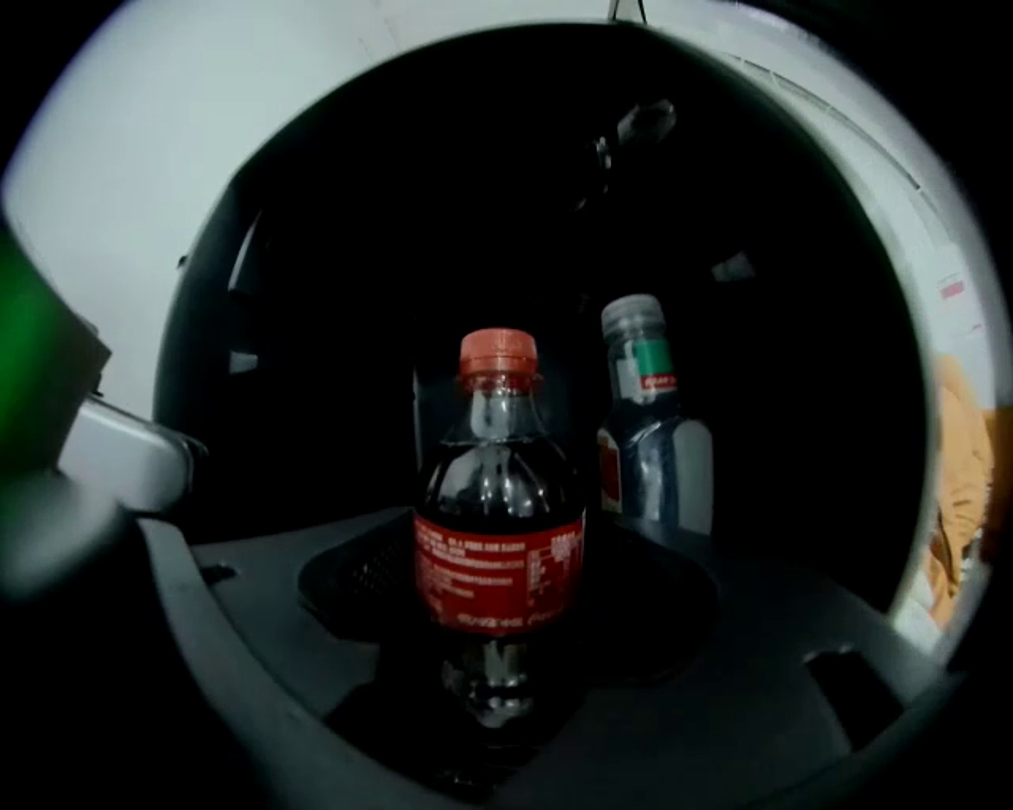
Q1. Need to know how long the small red cap near (486, 350) is before moving on. Tell me briefly.
A1. Approximately 2.4 cm.

Q2. If you measured from the camera, would the grey cap near (627, 314) or the small bottle near (497, 507) be closer? Tell me briefly.
A2. The small bottle, by the look of it.

